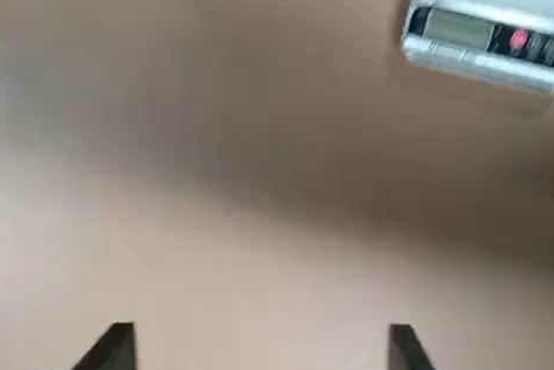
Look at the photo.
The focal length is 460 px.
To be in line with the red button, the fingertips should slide 7.8 inches to the right.
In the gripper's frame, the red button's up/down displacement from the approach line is 5.8 inches up.
